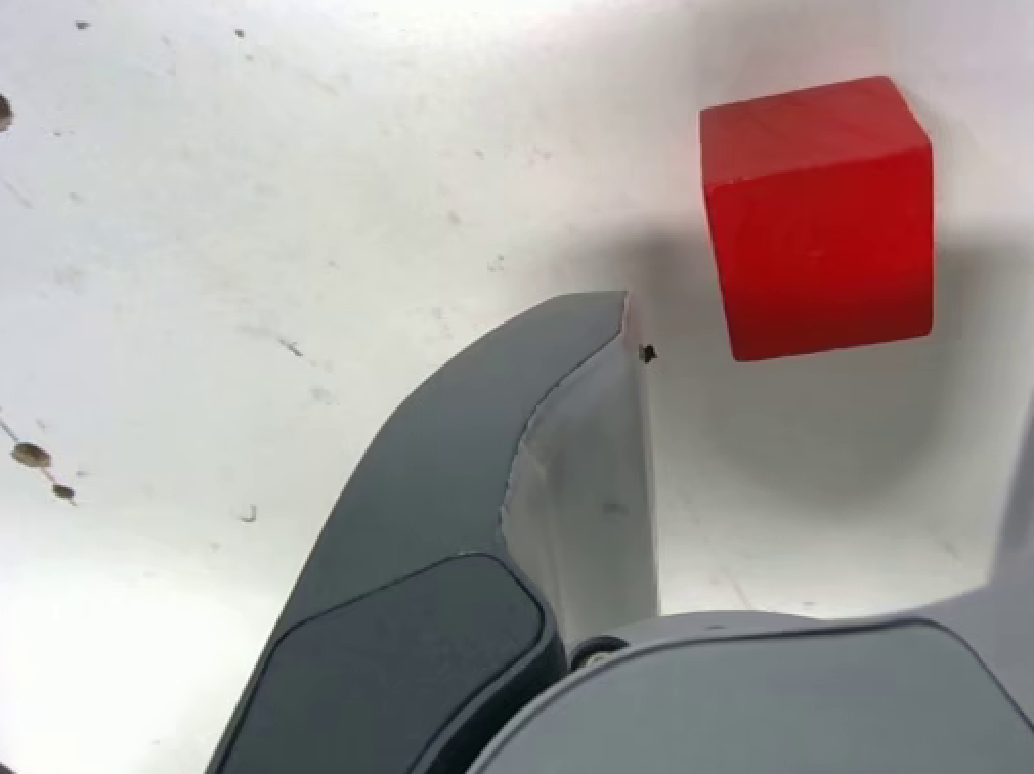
The length of the red cube is what in inches? Number only.
Answer: 2.1
Does the red cube measure less than 0.78 inches from side to side? (Y/N)
Answer: N
